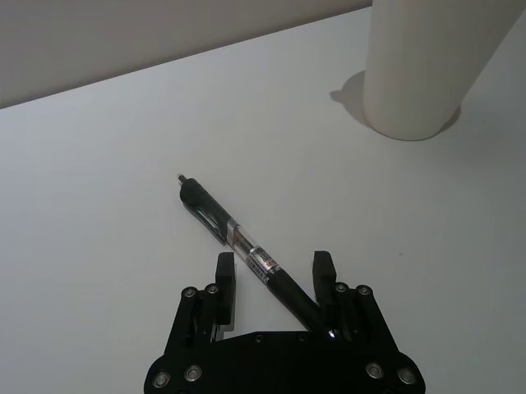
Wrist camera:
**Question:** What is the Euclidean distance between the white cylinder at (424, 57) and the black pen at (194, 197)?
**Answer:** ~15.5 centimetres

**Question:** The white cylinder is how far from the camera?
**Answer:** Depth: 17.7 centimetres.

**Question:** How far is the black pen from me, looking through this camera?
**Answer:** 20.1 centimetres or so.

